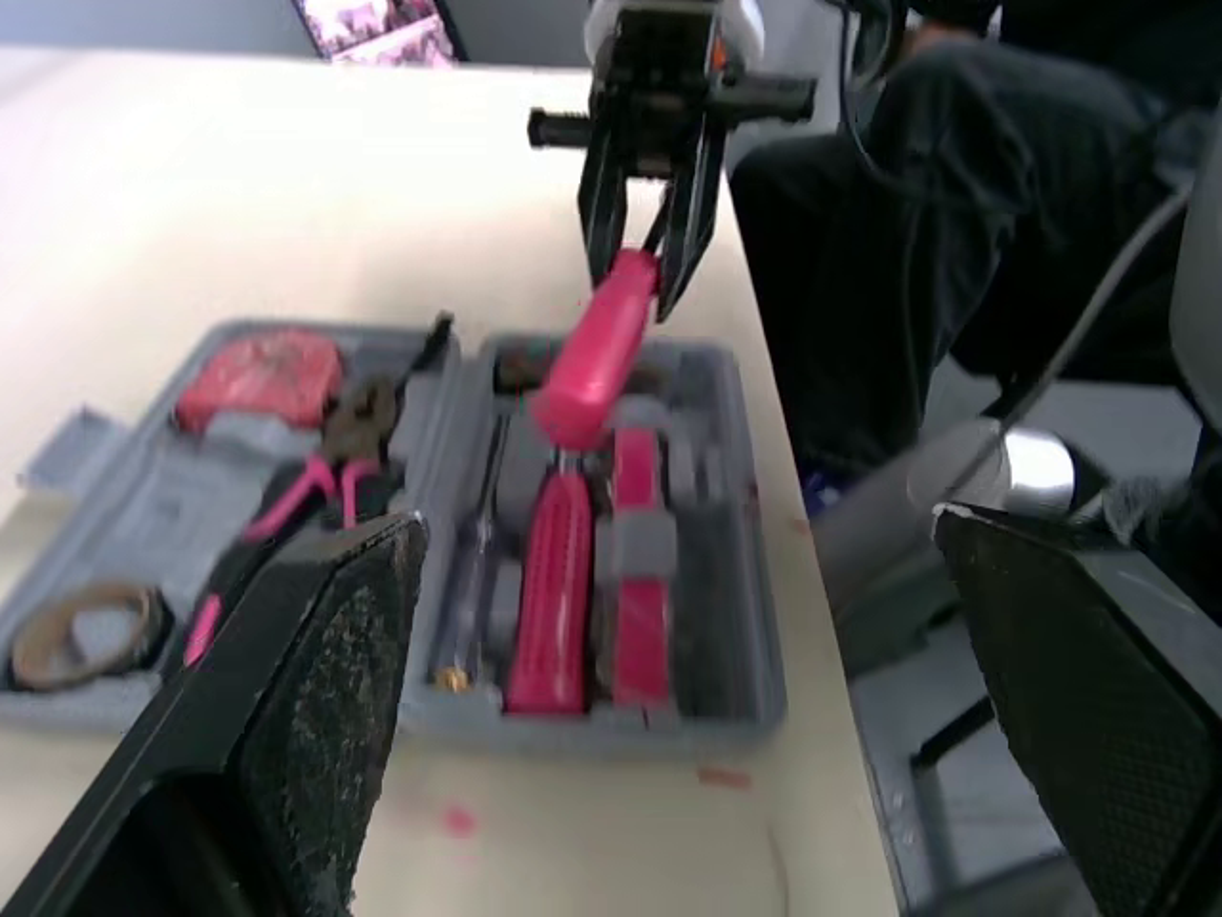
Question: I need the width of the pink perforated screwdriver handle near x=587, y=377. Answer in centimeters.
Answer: 1.9 centimeters

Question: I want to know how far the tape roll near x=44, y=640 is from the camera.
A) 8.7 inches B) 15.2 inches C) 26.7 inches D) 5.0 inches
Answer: A)

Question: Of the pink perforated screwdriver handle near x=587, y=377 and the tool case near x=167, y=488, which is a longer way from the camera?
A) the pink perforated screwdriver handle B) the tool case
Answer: B)

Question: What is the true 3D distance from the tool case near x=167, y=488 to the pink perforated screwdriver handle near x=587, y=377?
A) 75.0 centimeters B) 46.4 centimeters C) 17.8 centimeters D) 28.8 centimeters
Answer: C)

